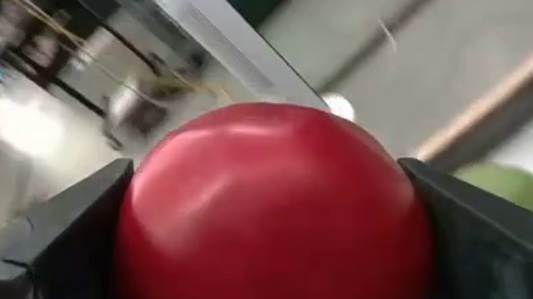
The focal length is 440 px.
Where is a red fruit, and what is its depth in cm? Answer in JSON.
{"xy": [273, 237], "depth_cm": 7.4}
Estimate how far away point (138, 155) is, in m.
2.955
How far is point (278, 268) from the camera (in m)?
0.073
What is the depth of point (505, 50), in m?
1.395
